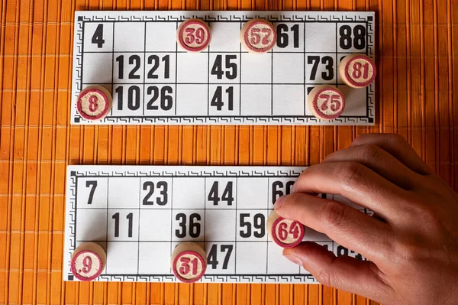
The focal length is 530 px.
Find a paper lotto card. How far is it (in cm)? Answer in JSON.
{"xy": [217, 66], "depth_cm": 36.3}
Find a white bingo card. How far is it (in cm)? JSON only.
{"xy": [180, 218], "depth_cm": 35.8}
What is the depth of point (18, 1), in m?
0.37
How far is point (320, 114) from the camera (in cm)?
35.0
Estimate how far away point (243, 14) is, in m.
0.37
